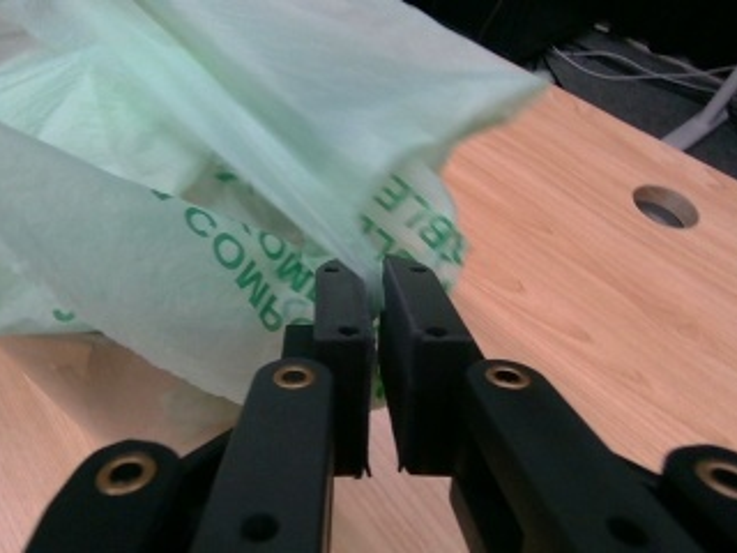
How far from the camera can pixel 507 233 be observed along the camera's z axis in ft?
1.22

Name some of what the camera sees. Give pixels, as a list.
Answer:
- bag [120, 231]

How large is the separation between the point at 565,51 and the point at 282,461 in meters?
2.19

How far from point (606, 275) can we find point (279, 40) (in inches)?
11.86

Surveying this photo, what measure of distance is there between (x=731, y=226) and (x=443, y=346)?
0.44 metres

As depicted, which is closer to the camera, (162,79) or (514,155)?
(162,79)

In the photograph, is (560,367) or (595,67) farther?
(595,67)

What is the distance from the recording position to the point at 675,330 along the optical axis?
0.34 meters

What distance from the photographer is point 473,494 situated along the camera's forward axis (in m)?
0.07

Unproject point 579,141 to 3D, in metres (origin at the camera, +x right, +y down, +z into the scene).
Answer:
(0.185, -0.119, 0.462)

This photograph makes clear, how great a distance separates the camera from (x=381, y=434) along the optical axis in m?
0.26

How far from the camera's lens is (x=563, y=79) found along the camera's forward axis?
1.80m

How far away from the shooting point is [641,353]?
1.058 feet

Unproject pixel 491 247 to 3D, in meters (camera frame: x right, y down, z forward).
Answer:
(0.085, -0.020, 0.362)

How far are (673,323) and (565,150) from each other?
17.8 centimetres

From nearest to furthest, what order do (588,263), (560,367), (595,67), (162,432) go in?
(162,432) → (560,367) → (588,263) → (595,67)

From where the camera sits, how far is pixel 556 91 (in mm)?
517

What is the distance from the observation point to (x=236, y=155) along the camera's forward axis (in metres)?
0.12
